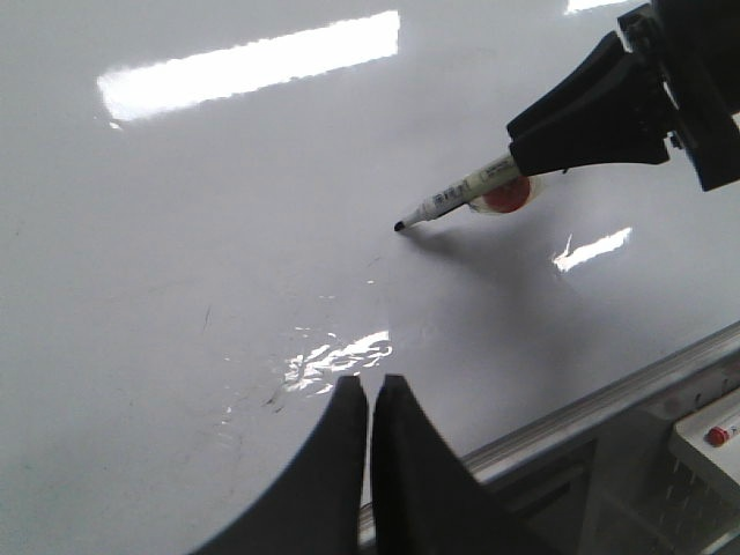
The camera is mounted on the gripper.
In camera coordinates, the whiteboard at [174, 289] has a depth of 0.304 metres.
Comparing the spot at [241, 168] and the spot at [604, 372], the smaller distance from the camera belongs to the spot at [241, 168].
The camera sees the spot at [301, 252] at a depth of 0.332 metres.
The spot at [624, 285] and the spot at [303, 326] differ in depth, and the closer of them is the spot at [303, 326].
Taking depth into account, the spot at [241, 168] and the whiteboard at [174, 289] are 0.079 metres apart.
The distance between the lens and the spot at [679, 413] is 0.540 metres.
